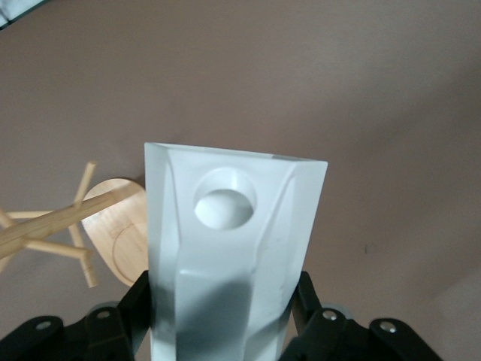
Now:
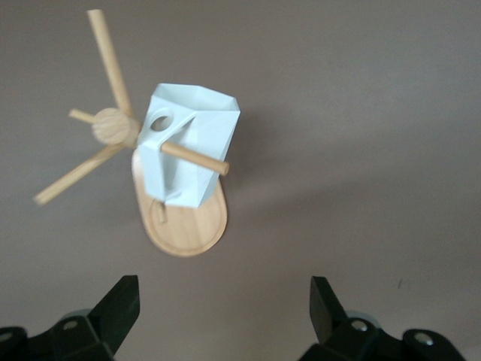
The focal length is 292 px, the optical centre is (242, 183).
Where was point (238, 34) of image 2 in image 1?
[135, 78]
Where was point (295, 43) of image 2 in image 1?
[189, 65]
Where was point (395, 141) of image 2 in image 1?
[317, 121]
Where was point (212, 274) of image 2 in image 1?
hidden
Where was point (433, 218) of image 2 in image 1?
[378, 179]
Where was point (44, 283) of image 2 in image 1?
hidden
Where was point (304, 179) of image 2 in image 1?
hidden
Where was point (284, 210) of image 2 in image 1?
hidden
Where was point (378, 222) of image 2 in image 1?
[326, 201]
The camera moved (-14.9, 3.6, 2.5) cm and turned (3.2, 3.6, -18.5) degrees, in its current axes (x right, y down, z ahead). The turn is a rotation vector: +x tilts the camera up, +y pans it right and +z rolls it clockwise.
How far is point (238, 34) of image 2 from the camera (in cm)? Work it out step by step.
In image 1: (135, 78)
Lens distortion: small
With the camera's turn undone = (135, 78) rotated by (-3.2, -3.6, 18.5) degrees = (153, 63)
Disparity in x = 153 − 238 = -85 px
Pixels from centre = 153 − 242 = -89 px
Depth = (focal length × move right − pixels from centre × move ahead) / disparity = (292 × (-14.9) − (-89) × 2.5) / (-85) = (-4350.8 − (-222.5)) / (-85) = -4128.3 / (-85) = 48.6 cm
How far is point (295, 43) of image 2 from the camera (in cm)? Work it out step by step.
In image 1: (189, 65)
Lens distortion: small
With the camera's turn undone = (189, 65) rotated by (-3.2, -3.6, 18.5) degrees = (209, 69)
Disparity in x = 209 − 295 = -86 px
Pixels from centre = 209 − 242 = -33 px
Depth = (focal length × move right − pixels from centre × move ahead) / disparity = (292 × (-14.9) − (-33) × 2.5) / (-86) = (-4350.8 − (-82.5)) / (-86) = -4268.3 / (-86) = 49.6 cm
